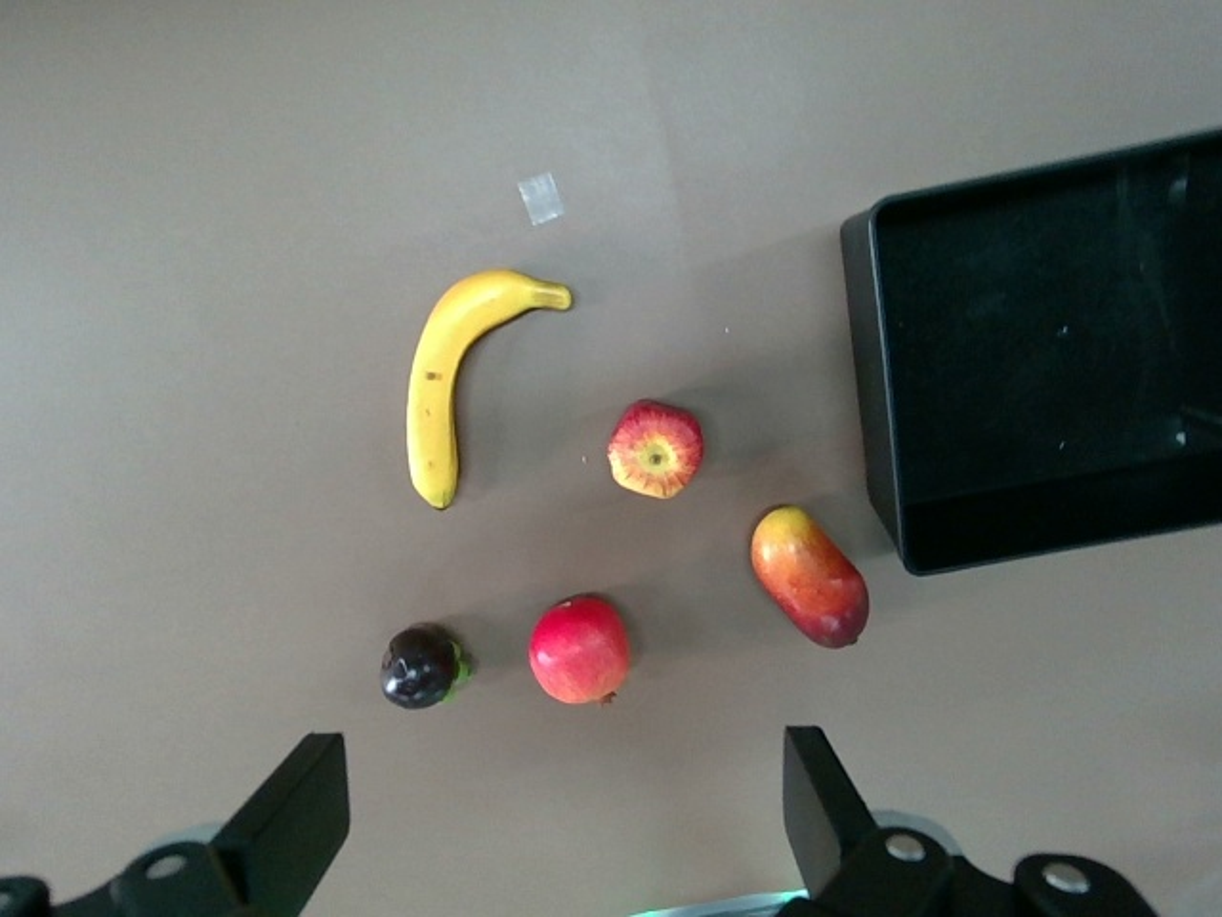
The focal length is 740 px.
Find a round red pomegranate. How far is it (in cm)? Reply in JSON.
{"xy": [579, 640], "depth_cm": 54.8}
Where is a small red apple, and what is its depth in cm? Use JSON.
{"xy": [655, 449], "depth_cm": 50.4}
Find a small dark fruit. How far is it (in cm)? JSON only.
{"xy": [426, 663], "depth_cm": 57.1}
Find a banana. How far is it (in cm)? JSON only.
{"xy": [489, 297], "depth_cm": 50.4}
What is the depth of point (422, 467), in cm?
53.7
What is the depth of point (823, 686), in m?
0.621
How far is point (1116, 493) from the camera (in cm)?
52.3
